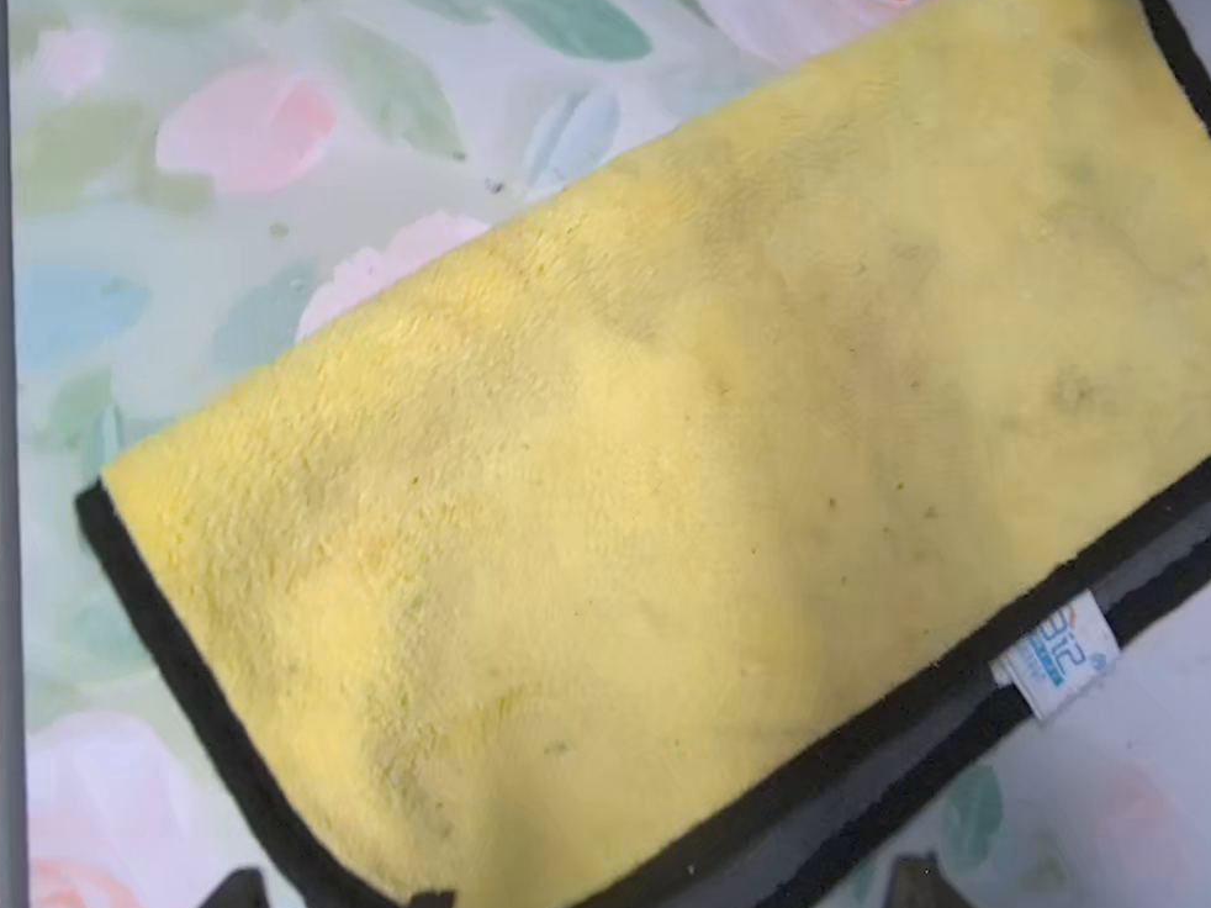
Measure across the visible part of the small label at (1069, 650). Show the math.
Physical size ≈ 2.6 cm
Edge pixels: (1019, 689), (1106, 623)
Size in the image = √((1106 − 1019)² + (689 − 623)²) = 109 px
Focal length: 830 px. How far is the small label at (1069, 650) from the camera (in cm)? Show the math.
Depth = focal length × physical size ÷ size in the image = 830 × 2.6 ÷ 109 = 19.8 cm
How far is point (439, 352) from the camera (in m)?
0.182
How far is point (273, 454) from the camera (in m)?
0.172
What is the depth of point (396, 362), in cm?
17.9
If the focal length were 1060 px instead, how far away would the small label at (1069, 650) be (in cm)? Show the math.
Depth = focal length × physical size ÷ size in the image = 1060 × 2.6 ÷ 109 = 25.3 cm
